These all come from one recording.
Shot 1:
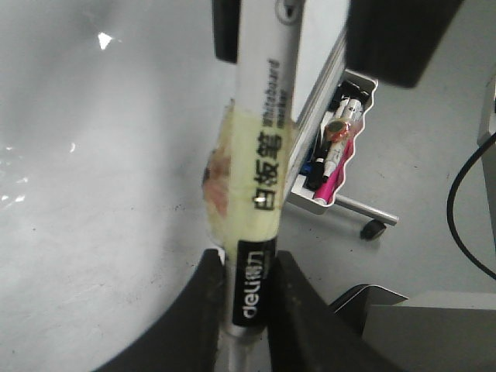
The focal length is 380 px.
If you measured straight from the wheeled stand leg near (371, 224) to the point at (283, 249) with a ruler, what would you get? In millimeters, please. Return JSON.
{"value_mm": 269}
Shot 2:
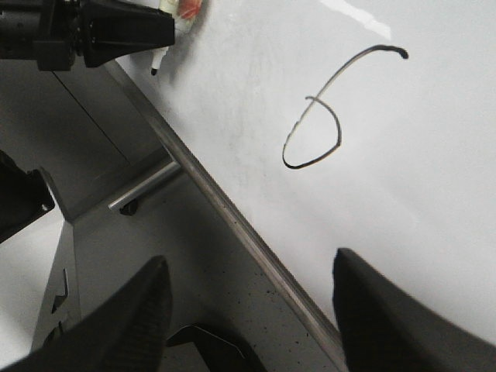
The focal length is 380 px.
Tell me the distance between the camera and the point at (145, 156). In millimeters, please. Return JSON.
{"value_mm": 1459}
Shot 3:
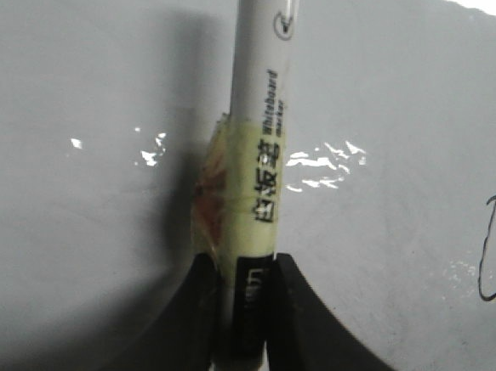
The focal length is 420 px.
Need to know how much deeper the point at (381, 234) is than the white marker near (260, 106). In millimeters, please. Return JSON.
{"value_mm": 71}
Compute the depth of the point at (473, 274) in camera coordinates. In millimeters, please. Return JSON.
{"value_mm": 191}
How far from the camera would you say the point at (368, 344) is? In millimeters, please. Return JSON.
{"value_mm": 172}
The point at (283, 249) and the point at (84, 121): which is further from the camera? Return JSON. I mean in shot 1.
{"value": "point at (283, 249)"}
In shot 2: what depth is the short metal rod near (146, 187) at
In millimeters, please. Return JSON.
{"value_mm": 1494}
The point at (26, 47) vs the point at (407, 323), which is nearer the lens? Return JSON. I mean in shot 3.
{"value": "point at (26, 47)"}
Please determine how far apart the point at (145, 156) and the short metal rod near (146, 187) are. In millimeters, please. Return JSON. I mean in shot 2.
{"value_mm": 125}
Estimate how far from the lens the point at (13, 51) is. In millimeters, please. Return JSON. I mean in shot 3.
{"value_mm": 104}
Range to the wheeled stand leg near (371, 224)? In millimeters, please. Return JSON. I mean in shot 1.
{"value_mm": 1105}
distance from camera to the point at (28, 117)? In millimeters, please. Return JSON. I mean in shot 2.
{"value_mm": 1126}
